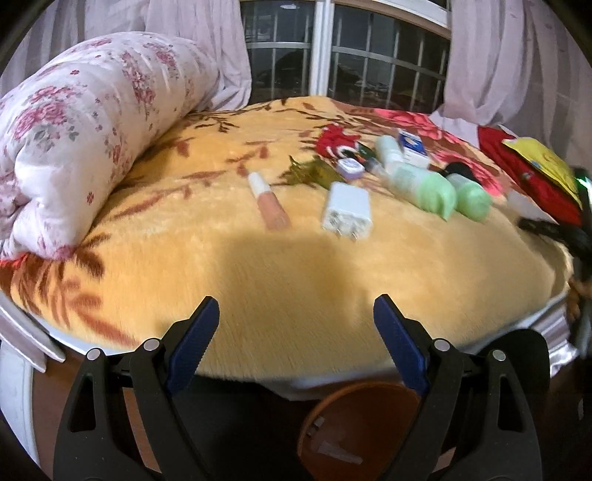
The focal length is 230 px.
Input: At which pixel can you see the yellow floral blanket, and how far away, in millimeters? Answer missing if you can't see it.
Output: column 259, row 266, 147 mm
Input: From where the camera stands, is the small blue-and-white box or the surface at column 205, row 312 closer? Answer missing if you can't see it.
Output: The surface at column 205, row 312
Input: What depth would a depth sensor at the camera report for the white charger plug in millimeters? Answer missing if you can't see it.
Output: 177 mm
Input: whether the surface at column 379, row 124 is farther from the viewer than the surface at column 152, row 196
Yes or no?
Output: Yes
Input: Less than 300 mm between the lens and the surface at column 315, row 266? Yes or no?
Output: Yes
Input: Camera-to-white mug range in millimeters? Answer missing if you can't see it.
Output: missing
